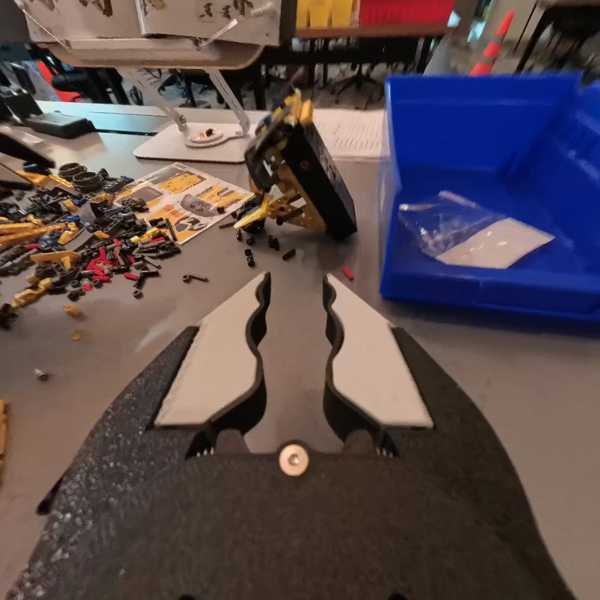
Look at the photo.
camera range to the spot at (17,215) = 326 millimeters
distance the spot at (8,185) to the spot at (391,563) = 270 millimeters
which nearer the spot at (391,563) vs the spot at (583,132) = The spot at (391,563)
